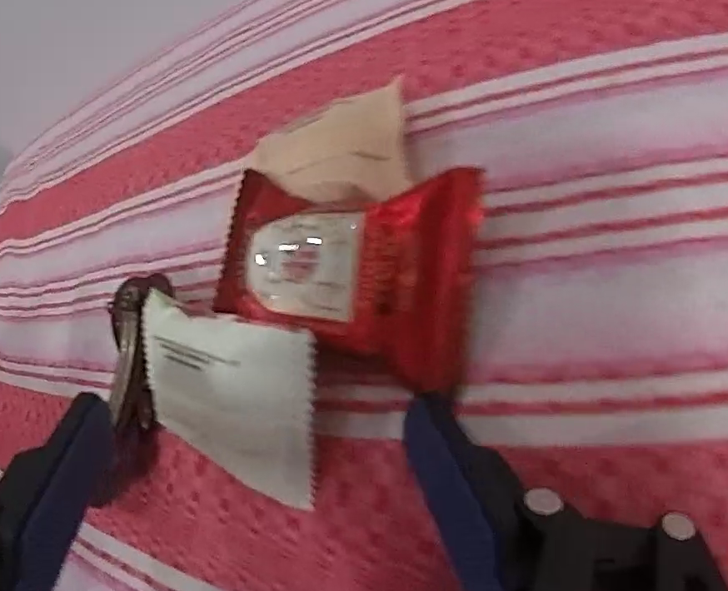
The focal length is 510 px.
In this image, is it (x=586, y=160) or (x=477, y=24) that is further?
(x=477, y=24)

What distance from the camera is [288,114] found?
0.722 feet

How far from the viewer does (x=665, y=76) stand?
12.9cm

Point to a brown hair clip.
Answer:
(131, 358)

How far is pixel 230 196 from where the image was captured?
0.216 meters

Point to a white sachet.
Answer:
(243, 400)

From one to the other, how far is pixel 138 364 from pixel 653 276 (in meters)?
0.171

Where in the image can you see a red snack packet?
(351, 266)

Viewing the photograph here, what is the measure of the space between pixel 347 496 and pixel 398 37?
18.2 cm

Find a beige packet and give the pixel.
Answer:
(343,142)

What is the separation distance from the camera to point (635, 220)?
4.74 inches

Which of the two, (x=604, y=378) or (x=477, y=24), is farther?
(x=477, y=24)

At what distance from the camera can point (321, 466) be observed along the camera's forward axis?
14.1 cm

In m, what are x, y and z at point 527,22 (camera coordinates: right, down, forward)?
(0.067, -0.099, 0.167)

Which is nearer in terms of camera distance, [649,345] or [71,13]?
[649,345]

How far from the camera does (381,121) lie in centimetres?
17.5

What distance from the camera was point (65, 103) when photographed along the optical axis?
0.397 meters

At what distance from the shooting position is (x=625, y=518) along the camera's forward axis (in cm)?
9.6

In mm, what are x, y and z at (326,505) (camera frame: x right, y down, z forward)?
(-8, 58, 134)

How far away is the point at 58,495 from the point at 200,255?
0.149 m

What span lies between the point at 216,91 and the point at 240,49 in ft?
0.117
